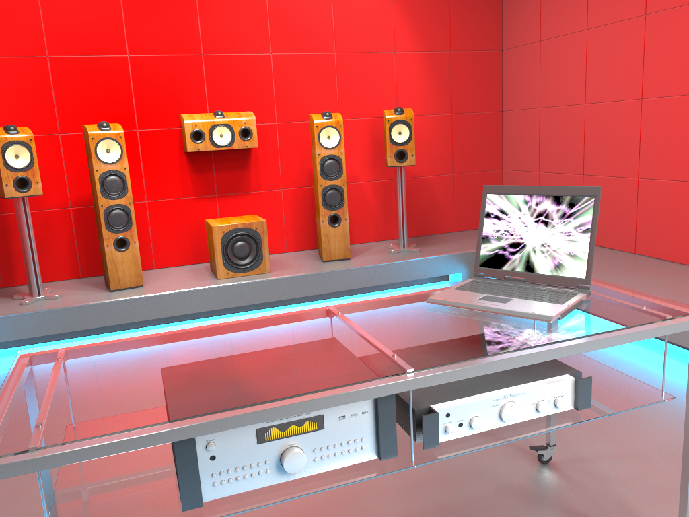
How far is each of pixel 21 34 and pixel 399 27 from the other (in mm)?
2682

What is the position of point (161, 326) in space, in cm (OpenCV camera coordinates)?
(-118, 44, 383)

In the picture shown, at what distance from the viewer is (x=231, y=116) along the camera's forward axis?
4.18m

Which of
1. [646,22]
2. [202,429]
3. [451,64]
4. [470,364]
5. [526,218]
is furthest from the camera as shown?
[451,64]

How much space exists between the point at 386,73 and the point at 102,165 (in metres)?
2.30

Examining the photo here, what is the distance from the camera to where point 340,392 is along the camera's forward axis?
44.3 inches

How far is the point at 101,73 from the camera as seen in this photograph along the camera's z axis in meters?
4.03

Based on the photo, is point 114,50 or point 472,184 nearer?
point 114,50

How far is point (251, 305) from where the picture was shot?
160 inches

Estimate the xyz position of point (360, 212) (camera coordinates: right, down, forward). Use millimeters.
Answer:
(129, -375, 4859)

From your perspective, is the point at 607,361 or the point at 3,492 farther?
the point at 607,361

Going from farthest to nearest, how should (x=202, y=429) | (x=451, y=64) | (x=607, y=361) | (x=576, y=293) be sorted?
(x=451, y=64) → (x=607, y=361) → (x=576, y=293) → (x=202, y=429)

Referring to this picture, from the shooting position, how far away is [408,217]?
16.5 feet

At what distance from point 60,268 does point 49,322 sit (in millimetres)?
806

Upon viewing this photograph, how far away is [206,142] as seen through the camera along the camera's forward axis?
162 inches

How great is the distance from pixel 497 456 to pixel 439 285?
0.75 metres

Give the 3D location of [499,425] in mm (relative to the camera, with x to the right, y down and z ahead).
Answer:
(343, 369, 1318)

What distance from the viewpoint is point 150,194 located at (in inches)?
168

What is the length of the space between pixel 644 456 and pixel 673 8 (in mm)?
2718

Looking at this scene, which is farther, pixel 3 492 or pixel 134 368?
pixel 3 492

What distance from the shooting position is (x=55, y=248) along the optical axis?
13.5 ft

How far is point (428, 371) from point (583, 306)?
54 centimetres

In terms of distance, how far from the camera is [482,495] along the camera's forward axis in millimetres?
1899
